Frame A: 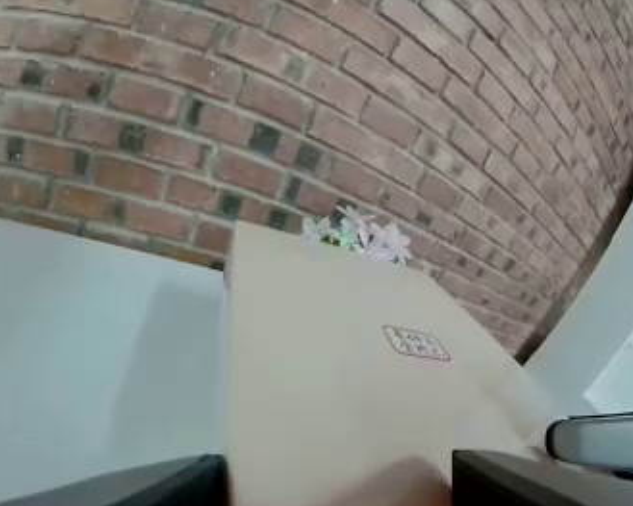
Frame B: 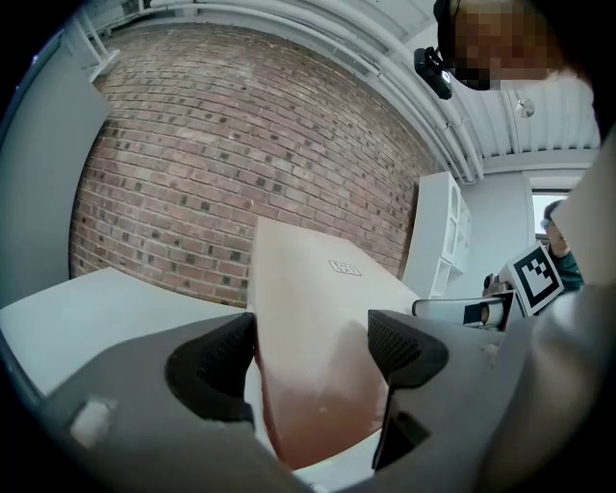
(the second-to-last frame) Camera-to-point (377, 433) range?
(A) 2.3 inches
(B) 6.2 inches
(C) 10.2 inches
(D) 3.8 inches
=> (D)
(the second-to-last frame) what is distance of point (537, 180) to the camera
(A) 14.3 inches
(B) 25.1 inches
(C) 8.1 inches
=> (B)
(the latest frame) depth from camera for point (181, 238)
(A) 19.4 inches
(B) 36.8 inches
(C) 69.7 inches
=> (A)
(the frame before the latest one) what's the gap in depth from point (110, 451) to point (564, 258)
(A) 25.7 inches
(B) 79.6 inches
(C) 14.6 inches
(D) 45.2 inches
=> (A)
